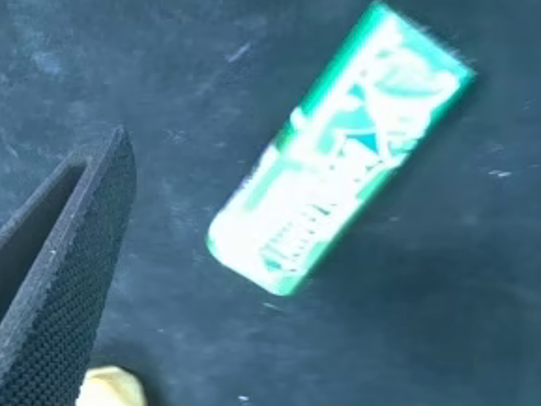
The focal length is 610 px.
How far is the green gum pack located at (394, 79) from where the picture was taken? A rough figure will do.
Approximately 0.14 meters.
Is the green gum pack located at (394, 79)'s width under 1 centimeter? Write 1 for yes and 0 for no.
0
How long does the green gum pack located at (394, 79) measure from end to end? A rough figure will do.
That's around 0.08 meters.
